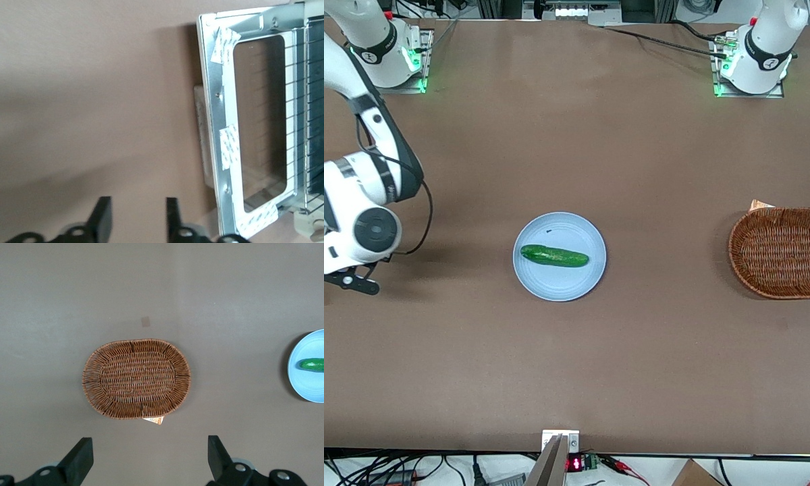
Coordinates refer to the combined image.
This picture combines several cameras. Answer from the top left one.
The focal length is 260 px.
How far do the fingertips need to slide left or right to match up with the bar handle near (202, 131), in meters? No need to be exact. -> 0.06 m right
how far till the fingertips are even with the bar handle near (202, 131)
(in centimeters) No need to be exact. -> 17 cm
